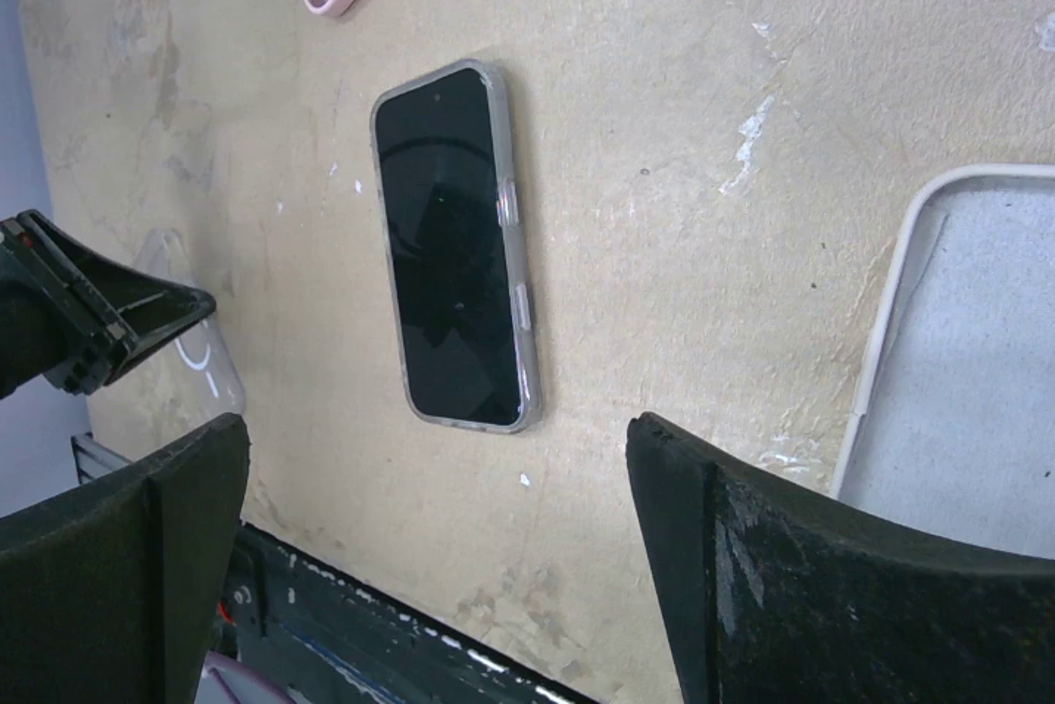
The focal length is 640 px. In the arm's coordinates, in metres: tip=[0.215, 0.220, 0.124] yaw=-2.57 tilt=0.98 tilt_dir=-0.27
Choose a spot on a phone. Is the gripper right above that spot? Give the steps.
Phone: at (443, 115)
Where the gripper would land: (663, 351)
Error right in the image: about -0.094 m
Error up in the image: about 0.087 m
Image right, in the arm's axes = (cos(yaw), sin(yaw)) = (cos(-2.57), sin(-2.57)) = (-0.841, -0.541)
Image up, in the arm's axes = (-sin(yaw), cos(yaw)) = (0.541, -0.841)
Move = error right * image right + error up * image up = -0.094 * (-0.841, -0.541) + 0.087 * (0.541, -0.841) = (0.126, -0.022) m
Target = tip + move = (0.215, 0.220) + (0.126, -0.022) = (0.341, 0.198) m
Length of the move = sqrt(0.126^2 + (-0.022)^2) = 0.128 m
Lined up (within 0.02 m)? 0.128 >= 0.02, so no
